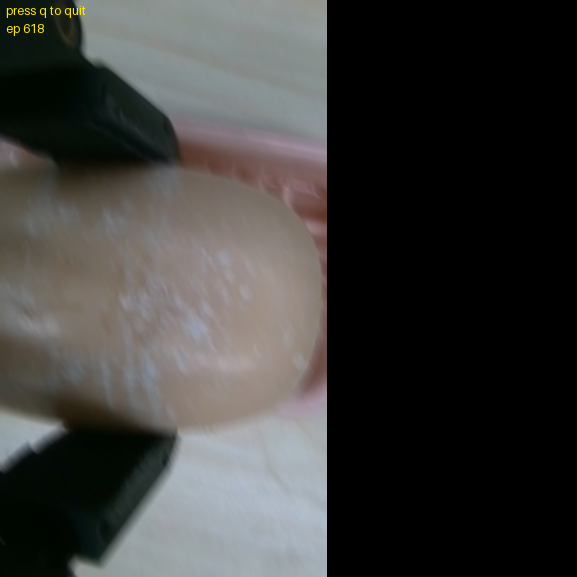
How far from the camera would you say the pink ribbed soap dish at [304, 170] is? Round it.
13 centimetres
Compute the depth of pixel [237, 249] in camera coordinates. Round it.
7 centimetres
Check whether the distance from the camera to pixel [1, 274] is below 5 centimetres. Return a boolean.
false
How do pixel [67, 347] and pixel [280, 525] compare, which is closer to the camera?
pixel [67, 347]
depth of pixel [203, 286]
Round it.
7 centimetres
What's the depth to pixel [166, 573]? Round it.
16 centimetres
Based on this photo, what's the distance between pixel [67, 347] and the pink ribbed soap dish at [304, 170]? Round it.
10 centimetres
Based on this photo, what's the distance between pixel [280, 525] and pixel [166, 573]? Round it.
5 centimetres
